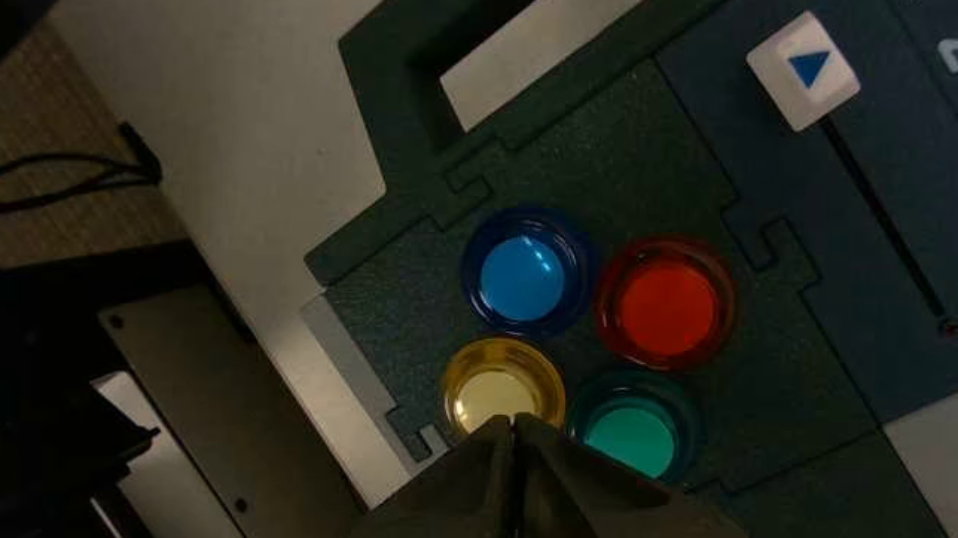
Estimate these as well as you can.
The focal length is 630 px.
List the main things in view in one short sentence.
A dark panel with blue, red, yellow and green round buttons and a white slider knob sits on a pale surface, with a black cable off to the left and gripper fingers at the bottom.

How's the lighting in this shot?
Dim, with dark shadows

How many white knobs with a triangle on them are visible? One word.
One

Teleop here, how wide is the thing at [664, 302] so I can set the jaws? Measure in centimetres. Roughly is fine.
3

distance camera the yellow button at [503, 384]
Measure in centimetres. Roughly is fine.
16

